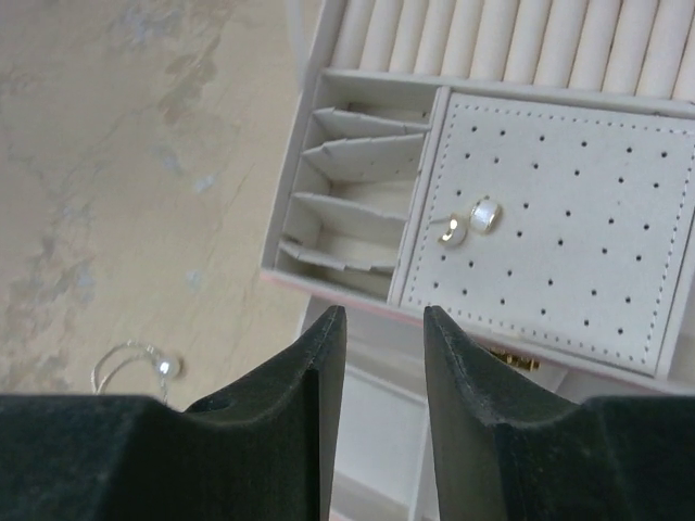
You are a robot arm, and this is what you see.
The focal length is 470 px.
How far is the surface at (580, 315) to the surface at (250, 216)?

about 0.227 metres

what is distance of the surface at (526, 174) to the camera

about 0.186 metres

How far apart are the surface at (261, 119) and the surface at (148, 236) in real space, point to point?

about 0.124 metres

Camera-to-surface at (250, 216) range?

about 0.330 metres

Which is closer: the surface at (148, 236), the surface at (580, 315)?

the surface at (580, 315)

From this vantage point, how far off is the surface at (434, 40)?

about 0.213 metres

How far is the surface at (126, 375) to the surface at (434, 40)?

about 0.318 metres

